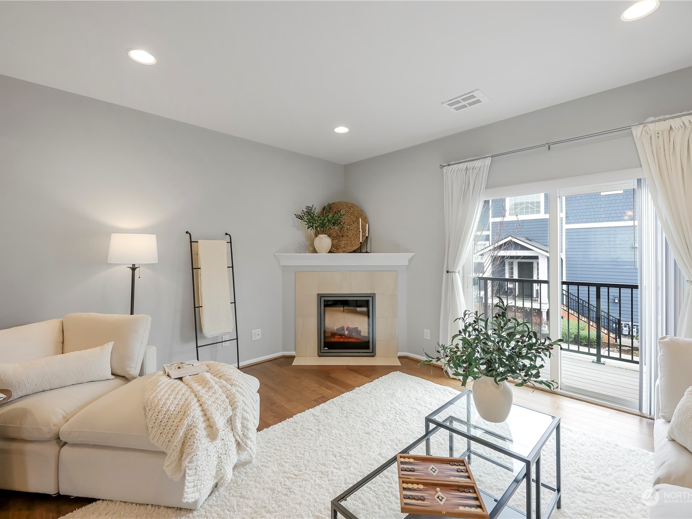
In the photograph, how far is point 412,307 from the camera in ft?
13.2

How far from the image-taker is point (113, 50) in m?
2.04

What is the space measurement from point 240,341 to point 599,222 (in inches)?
142

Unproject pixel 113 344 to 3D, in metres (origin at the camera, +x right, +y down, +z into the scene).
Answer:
(-1.56, 0.57, 2.18)

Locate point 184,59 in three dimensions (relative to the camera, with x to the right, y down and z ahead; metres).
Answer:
(-1.05, -1.30, 2.13)

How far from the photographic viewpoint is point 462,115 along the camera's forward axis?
10.1 ft

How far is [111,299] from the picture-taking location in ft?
9.14

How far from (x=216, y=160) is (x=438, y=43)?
7.92 feet

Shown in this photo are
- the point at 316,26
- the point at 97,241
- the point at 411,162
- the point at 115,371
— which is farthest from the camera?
the point at 411,162

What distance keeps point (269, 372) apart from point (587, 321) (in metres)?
3.06

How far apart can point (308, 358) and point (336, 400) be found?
119 cm

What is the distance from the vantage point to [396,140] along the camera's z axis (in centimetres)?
371

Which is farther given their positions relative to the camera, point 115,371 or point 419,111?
point 419,111

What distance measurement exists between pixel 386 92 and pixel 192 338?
2896mm

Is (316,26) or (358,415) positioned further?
(358,415)

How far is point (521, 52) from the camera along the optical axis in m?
2.09

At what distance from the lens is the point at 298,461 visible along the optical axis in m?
1.98

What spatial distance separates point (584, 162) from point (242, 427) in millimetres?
3211

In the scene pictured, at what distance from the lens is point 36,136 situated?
8.00 ft

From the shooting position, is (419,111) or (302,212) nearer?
(419,111)

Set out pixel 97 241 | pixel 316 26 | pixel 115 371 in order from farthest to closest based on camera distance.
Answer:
pixel 97 241 > pixel 115 371 > pixel 316 26

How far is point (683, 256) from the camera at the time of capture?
2.29 metres

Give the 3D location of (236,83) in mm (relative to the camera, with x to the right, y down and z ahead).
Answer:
(-814, -1309, 2439)
